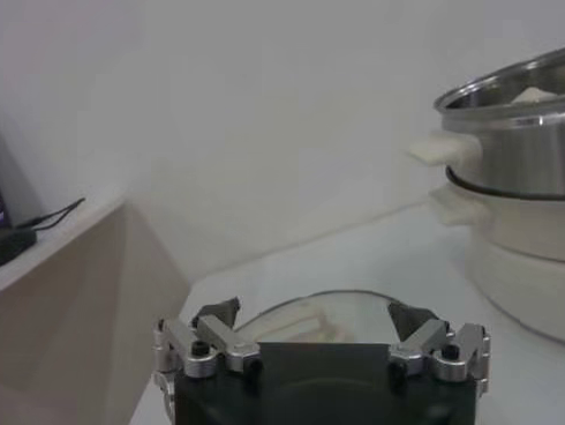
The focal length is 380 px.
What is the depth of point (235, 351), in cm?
14.8
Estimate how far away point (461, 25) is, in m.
0.610
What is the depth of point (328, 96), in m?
0.644
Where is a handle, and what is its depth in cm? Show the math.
Pixel: (451, 149)
Edge pixels: (409, 147), (481, 150)
Size in pixels = sqrt((481 - 409)^2 + (150 - 147)^2) = 72 px
Actual size: about 6.4 cm
Depth = focal length * actual size / size in pixels = 380 * 6.4 / 72 = 33.8 cm
